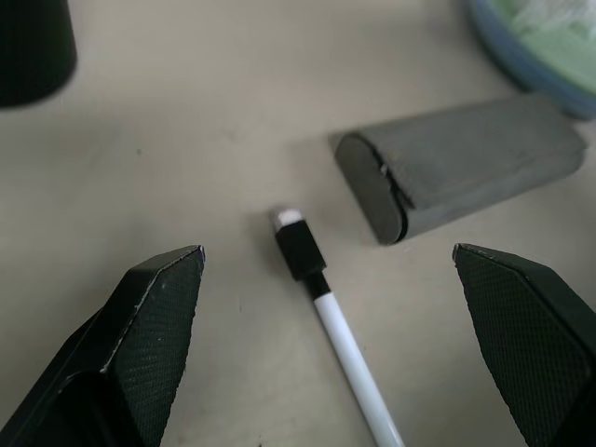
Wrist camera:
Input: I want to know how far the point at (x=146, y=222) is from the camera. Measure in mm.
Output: 143 mm
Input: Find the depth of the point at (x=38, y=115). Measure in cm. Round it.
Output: 15 cm
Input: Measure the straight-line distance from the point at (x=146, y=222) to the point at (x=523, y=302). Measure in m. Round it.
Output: 0.13 m
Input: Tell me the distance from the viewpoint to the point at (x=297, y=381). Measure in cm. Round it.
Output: 14 cm
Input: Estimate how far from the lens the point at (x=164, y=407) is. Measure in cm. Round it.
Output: 7 cm
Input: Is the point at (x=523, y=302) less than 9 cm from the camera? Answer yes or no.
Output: Yes
